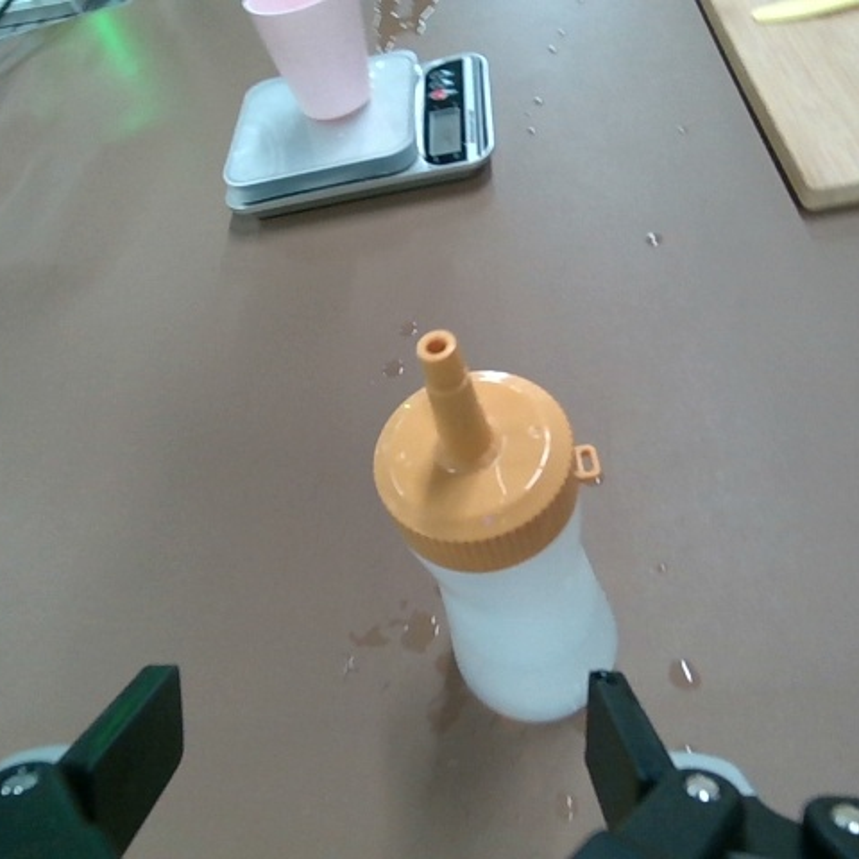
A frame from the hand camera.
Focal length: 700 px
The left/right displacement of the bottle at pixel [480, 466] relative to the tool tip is two centimetres right.
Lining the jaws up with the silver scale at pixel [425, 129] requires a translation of one centimetre right and twenty-four centimetres up.
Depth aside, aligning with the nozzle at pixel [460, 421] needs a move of two centimetres right and six centimetres up.
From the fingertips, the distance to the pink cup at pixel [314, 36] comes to forty-four centimetres.
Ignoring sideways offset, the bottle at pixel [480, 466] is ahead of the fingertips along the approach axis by one centimetre.
